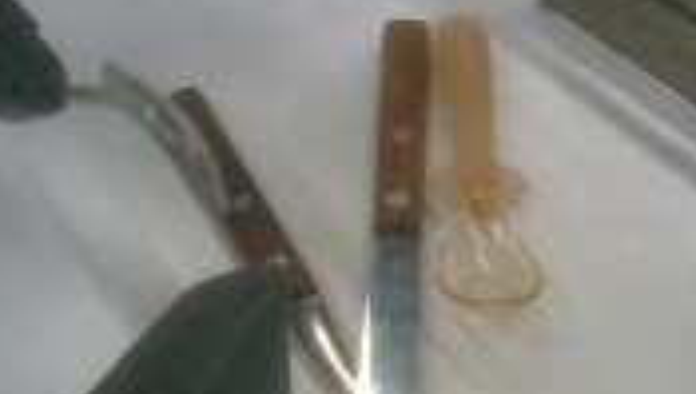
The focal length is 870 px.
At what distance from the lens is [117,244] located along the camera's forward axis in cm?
26.0

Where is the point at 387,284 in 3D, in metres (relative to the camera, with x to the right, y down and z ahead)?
(0.011, 0.023, 0.226)

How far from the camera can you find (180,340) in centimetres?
8.5

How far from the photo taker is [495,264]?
23.2 centimetres

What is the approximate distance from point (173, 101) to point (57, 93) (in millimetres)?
45

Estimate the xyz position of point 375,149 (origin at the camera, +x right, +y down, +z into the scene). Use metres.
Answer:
(0.009, -0.014, 0.261)

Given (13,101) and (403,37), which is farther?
(403,37)

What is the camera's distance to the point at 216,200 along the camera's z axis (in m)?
0.26

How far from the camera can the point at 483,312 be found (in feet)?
0.72

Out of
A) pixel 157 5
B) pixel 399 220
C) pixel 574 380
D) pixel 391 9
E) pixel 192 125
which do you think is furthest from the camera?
pixel 157 5

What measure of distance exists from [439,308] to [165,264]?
8.0cm

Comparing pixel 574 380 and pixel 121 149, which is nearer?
pixel 574 380

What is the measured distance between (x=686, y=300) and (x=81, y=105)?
0.21 m

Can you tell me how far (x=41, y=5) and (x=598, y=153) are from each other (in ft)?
0.74

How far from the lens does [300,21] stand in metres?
0.33

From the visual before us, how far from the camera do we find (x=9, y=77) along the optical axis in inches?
9.47

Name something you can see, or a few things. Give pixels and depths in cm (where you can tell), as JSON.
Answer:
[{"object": "pale plastic spoon", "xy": [475, 212], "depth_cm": 23.9}, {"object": "wooden-handled fork", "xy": [300, 284]}, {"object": "wooden-handled knife", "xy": [383, 364], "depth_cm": 21.1}]

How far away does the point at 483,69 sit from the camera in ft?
0.90
